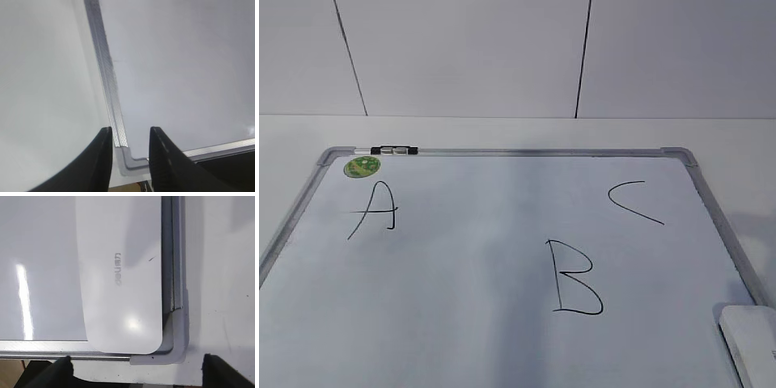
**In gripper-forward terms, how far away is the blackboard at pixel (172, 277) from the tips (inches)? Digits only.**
4.2

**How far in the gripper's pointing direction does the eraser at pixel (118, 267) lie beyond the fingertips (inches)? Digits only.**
3.4

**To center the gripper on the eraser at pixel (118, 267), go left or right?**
left

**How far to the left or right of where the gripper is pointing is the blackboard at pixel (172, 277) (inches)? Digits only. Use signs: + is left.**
-1.2

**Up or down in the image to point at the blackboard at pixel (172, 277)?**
up

